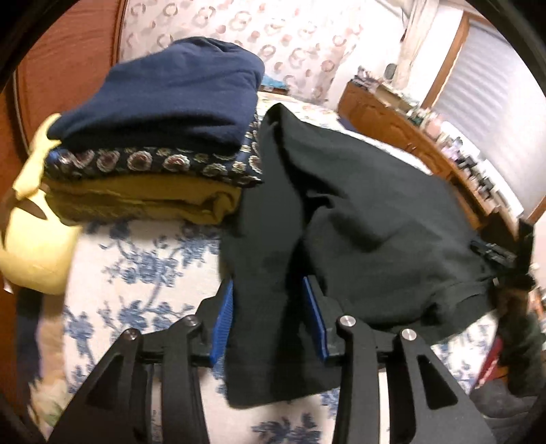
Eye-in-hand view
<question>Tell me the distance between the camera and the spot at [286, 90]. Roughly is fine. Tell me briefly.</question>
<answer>Depth: 64in.</answer>
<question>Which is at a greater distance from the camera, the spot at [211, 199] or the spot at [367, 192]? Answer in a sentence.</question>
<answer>The spot at [367, 192] lies farther out.</answer>
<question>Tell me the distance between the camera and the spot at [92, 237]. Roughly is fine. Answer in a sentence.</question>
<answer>Its depth is about 4in.</answer>
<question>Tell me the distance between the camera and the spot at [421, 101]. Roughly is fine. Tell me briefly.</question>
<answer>54in.</answer>
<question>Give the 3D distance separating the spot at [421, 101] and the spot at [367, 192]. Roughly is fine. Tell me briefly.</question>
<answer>~85in</answer>
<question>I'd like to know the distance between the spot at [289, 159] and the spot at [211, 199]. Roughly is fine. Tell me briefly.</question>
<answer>Estimated: 4in.</answer>
